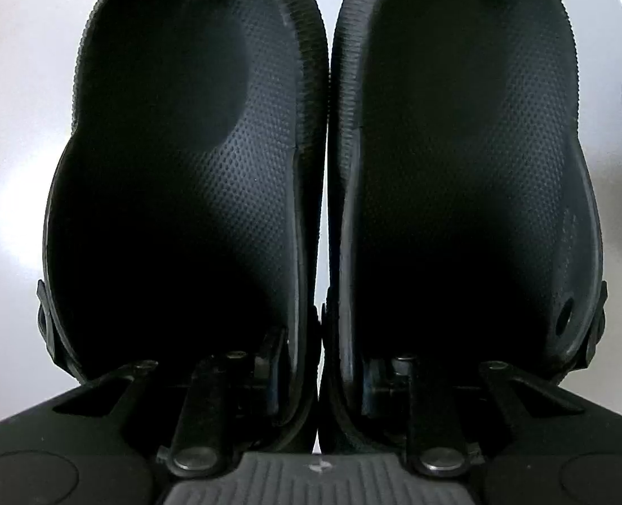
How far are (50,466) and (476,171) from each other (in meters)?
0.128

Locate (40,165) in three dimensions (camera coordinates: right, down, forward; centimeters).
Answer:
(-29.5, -9.2, 37.7)

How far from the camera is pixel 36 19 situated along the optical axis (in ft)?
1.276

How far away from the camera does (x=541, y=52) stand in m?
0.100

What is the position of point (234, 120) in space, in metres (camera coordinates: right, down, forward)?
(-0.023, -0.039, 0.117)

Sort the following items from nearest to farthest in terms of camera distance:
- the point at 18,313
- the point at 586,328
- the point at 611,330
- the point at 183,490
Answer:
the point at 183,490 < the point at 586,328 < the point at 611,330 < the point at 18,313

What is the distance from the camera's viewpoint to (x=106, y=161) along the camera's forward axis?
0.119 metres

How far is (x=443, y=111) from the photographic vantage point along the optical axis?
112mm

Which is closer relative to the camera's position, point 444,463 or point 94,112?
point 444,463

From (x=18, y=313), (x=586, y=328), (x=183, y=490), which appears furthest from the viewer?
(x=18, y=313)

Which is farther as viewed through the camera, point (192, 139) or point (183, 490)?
point (192, 139)

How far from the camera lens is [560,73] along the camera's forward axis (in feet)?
0.332

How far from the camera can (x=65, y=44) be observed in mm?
379

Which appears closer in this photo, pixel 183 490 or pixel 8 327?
pixel 183 490

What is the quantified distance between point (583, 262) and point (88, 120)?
0.159 meters

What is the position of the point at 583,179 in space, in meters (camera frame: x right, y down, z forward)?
(0.083, -0.022, 0.106)

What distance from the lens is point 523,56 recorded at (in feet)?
0.338

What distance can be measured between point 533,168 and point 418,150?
0.037 meters

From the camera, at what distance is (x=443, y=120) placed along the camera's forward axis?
0.113m

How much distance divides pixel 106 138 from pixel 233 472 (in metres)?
0.106

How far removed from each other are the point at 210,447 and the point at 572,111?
12.9cm

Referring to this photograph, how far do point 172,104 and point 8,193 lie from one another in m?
0.405

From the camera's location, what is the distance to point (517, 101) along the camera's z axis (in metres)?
0.109
